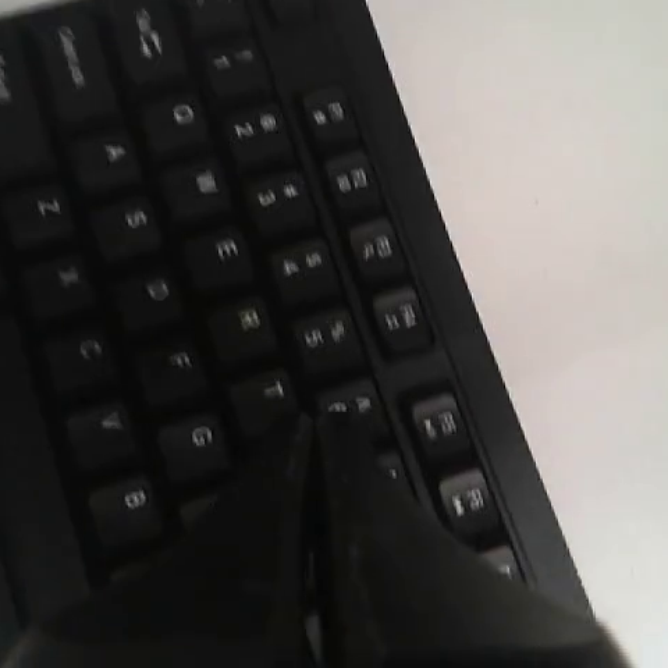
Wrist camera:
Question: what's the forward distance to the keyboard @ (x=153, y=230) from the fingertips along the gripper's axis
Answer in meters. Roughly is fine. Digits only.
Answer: 0.06

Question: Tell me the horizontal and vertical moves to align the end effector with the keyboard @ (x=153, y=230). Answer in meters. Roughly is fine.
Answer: 0.04 left, then 0.03 up

